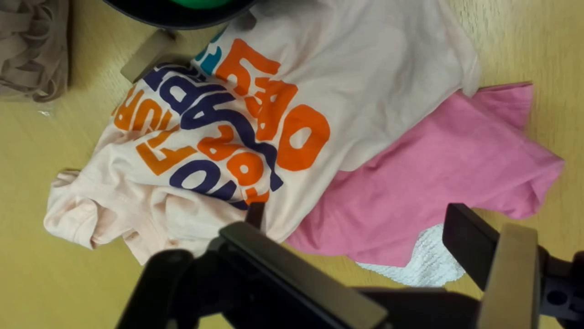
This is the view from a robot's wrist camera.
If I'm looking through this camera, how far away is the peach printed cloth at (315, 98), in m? 0.225 metres
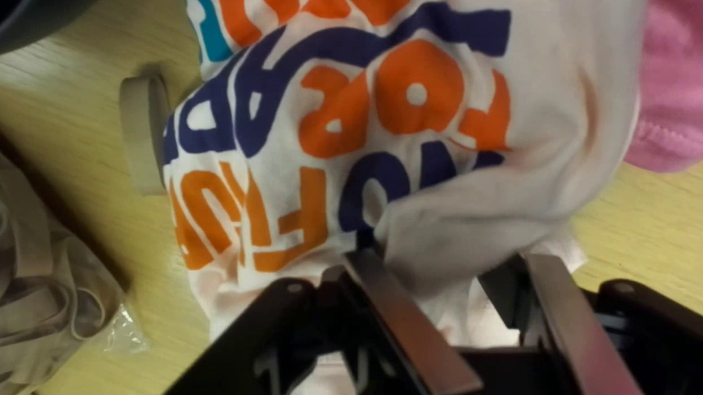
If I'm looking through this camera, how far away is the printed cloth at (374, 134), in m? 0.122 metres
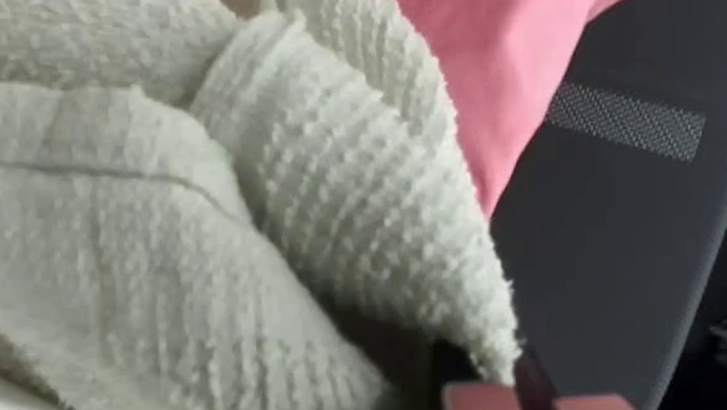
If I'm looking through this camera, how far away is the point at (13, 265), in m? 0.139 metres
